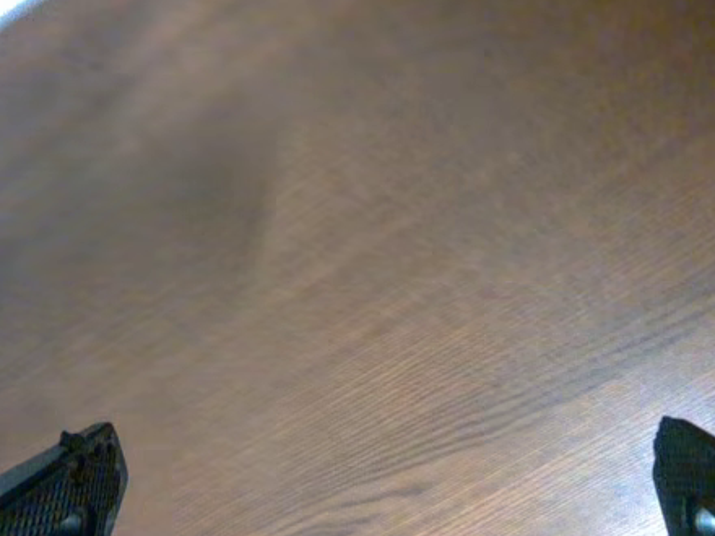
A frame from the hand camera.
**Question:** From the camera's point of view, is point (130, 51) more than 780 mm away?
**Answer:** no

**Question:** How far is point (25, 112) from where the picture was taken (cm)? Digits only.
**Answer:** 37.5

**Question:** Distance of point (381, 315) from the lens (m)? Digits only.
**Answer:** 0.309

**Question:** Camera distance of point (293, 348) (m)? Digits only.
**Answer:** 0.317

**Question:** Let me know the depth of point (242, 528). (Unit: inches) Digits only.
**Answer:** 12.2

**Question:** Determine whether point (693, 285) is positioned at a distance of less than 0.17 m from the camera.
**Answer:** no

